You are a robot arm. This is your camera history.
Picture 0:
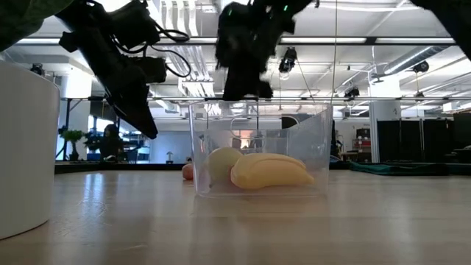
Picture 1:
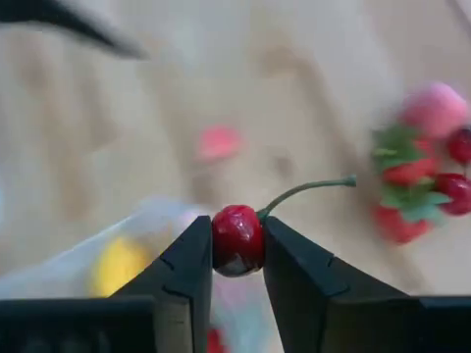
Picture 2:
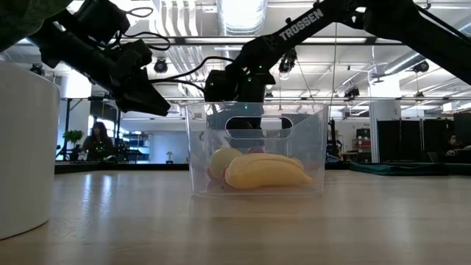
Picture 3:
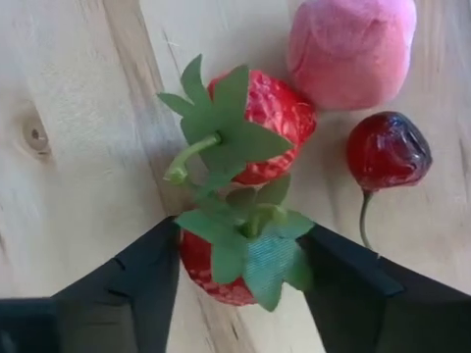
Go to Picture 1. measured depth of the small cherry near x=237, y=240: 9.8 cm
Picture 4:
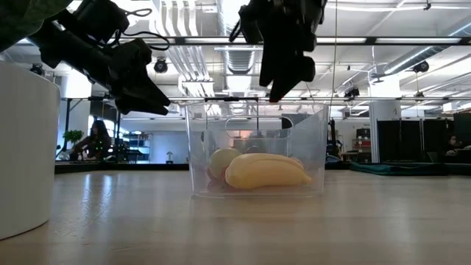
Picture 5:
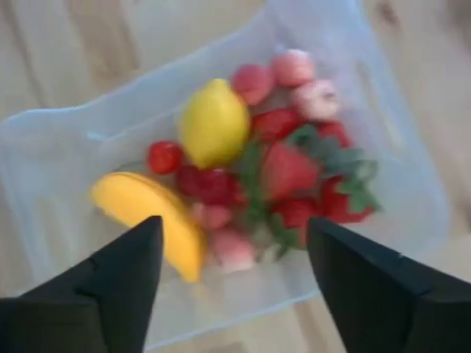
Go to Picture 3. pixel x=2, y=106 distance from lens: 10.2 cm
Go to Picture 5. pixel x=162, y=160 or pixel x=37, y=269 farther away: pixel x=37, y=269
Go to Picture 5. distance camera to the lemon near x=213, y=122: 19.0 cm
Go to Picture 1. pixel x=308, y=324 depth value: 7.2 cm
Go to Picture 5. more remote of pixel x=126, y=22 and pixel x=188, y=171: pixel x=126, y=22
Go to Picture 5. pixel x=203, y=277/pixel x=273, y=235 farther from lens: pixel x=203, y=277
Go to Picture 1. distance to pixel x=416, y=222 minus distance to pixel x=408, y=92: -2.8 cm
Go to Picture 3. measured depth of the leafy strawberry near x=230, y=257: 8.1 cm
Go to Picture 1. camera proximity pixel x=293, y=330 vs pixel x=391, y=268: pixel x=293, y=330
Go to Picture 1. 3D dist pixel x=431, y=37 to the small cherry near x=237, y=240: 20.0 cm
